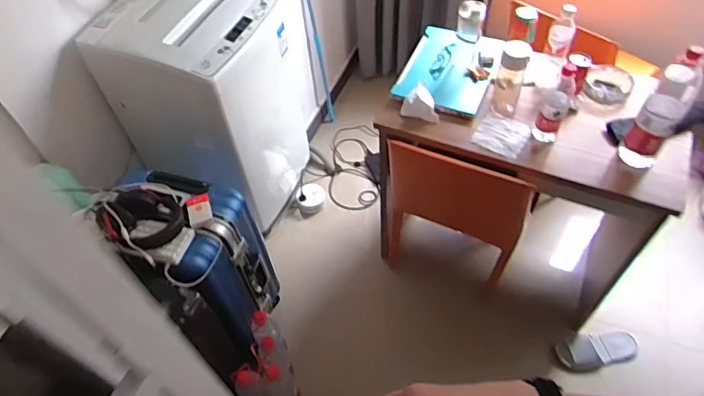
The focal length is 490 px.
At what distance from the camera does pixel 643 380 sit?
1.705 m

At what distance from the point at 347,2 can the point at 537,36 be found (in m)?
1.386

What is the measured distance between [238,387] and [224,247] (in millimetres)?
453

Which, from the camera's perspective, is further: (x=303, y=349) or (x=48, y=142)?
(x=303, y=349)

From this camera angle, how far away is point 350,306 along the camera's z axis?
92.29 inches

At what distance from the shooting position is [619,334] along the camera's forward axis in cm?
172.9

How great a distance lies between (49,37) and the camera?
1499 millimetres

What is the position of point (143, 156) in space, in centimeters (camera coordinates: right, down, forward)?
(-79.5, -15.8, 185.2)

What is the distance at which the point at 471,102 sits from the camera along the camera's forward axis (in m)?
1.485

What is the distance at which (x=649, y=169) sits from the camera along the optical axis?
4.025ft

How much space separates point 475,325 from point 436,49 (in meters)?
1.070

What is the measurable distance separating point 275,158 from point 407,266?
0.831 meters

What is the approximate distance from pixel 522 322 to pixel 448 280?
1.006 ft

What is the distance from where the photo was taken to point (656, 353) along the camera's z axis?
168.6 centimetres

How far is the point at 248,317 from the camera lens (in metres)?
1.628

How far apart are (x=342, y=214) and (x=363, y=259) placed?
238 millimetres

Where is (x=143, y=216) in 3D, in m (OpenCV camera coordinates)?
(-0.556, 0.050, 1.296)

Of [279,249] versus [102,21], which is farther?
[279,249]

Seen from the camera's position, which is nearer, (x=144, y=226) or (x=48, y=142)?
(x=144, y=226)

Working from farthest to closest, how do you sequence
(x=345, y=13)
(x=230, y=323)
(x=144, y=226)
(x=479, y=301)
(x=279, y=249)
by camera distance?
1. (x=345, y=13)
2. (x=279, y=249)
3. (x=479, y=301)
4. (x=230, y=323)
5. (x=144, y=226)

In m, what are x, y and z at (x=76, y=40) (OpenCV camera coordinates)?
(-0.886, -0.506, 1.560)

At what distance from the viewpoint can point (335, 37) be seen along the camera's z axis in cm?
259.7

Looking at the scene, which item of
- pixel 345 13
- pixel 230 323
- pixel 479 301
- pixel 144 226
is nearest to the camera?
pixel 144 226
